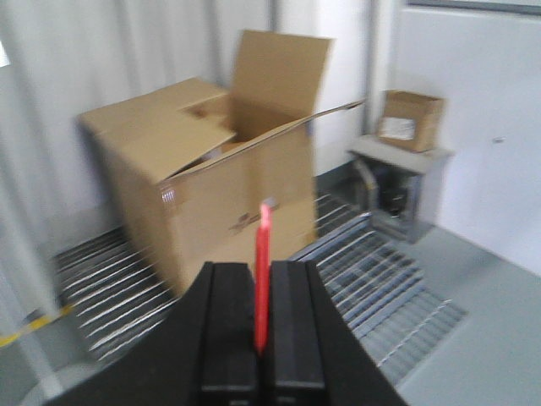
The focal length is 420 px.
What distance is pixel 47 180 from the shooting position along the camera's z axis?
4.832 feet

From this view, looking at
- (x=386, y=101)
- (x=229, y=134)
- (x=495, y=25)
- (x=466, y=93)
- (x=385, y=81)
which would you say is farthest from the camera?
(x=385, y=81)

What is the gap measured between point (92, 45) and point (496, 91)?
53.18 inches

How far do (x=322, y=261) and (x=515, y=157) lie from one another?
74.6 cm

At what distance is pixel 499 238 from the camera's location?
159.7cm

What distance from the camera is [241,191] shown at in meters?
1.124

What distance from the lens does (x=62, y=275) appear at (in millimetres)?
1444

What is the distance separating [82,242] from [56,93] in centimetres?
58.7

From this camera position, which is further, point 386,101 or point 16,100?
point 386,101

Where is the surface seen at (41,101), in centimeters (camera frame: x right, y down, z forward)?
(-71.0, -26.8, 135.6)

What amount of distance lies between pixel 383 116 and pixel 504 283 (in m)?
0.749

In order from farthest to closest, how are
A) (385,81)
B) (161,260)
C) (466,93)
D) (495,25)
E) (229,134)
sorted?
(385,81) → (466,93) → (495,25) → (161,260) → (229,134)

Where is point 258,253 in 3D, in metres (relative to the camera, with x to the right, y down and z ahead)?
(-0.001, 0.016, 0.095)

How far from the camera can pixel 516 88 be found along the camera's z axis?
1351 millimetres

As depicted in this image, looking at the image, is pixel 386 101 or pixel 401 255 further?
pixel 386 101

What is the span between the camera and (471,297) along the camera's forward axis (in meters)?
1.450

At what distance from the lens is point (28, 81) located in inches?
51.71

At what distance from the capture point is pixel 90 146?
1.506 m

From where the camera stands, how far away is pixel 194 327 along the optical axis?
0.083 metres

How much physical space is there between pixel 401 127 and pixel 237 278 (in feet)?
5.338

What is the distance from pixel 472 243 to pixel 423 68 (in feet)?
2.376

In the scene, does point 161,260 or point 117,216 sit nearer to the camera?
point 161,260

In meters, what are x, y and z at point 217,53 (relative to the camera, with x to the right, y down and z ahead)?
(-0.169, -0.501, 1.605)
